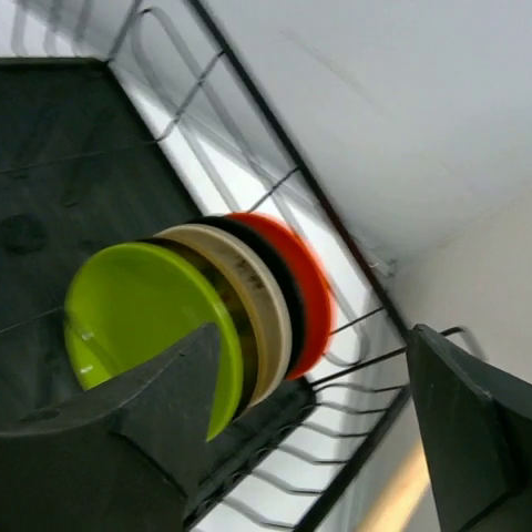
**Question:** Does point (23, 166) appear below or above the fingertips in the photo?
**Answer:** Above.

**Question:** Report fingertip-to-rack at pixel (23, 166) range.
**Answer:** Roughly 35.3 cm.

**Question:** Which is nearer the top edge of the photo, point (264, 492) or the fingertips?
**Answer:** The fingertips.

